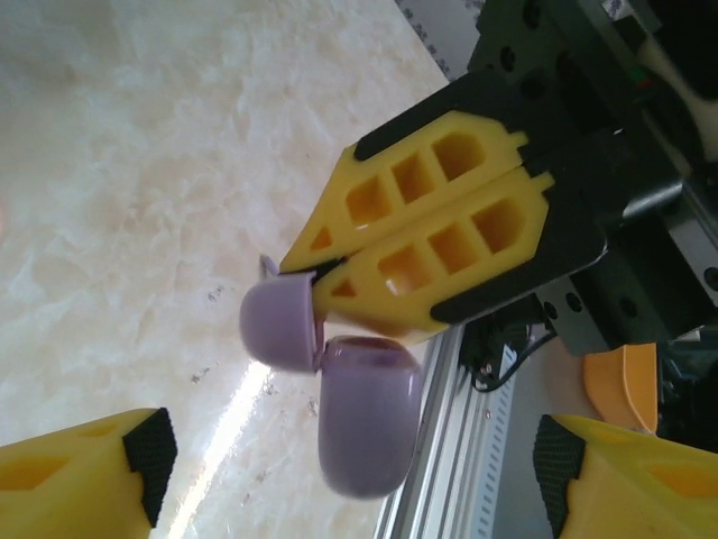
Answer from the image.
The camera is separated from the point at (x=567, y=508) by 7.8 centimeters.
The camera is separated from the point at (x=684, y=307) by 11.1 centimeters.
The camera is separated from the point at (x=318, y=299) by 10.7 centimeters.
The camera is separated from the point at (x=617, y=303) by 12.4 centimeters.
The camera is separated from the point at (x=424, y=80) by 54.0 centimeters.
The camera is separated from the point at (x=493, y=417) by 50.2 centimeters.
